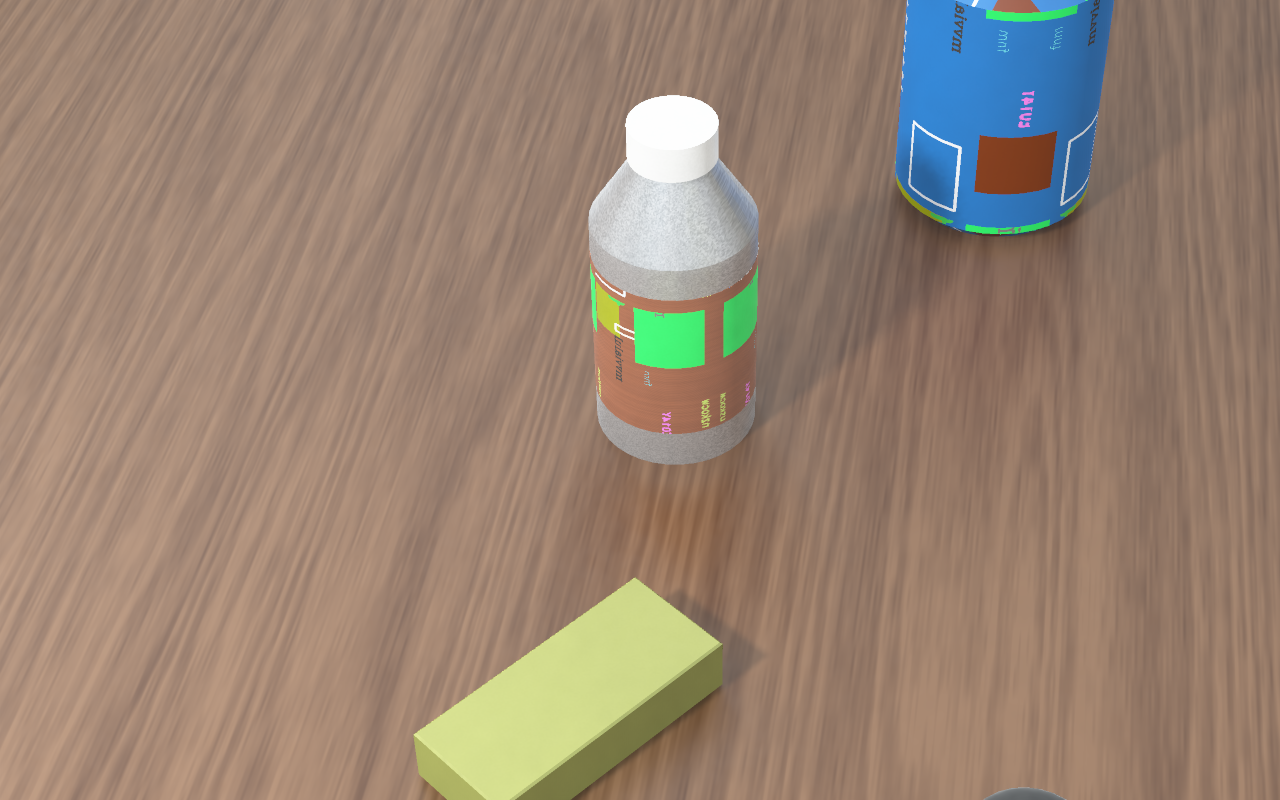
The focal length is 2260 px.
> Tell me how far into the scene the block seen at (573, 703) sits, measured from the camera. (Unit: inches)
The block seen at (573, 703) lies at roughly 27.1 in from the camera.
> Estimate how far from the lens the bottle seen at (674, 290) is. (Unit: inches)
The depth of the bottle seen at (674, 290) is 29.1 in.
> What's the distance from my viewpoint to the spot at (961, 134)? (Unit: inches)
The estimated depth of the spot at (961, 134) from the camera is 33.4 in.
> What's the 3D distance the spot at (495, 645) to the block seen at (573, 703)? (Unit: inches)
The estimated distance from the block seen at (573, 703) to the spot at (495, 645) is 2.1 in.
